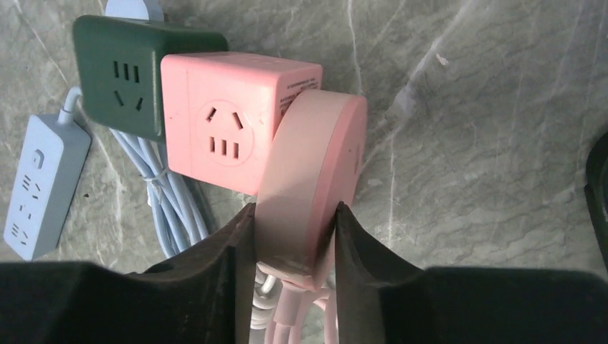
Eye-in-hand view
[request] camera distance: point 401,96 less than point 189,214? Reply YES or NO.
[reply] YES
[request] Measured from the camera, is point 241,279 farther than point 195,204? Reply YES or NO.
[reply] NO
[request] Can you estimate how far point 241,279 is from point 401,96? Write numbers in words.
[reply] Fourteen centimetres
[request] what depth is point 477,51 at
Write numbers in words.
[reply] Seventeen centimetres
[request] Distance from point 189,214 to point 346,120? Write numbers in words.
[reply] Seventeen centimetres
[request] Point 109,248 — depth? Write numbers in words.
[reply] Thirty-two centimetres
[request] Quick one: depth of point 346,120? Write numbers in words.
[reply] Twelve centimetres
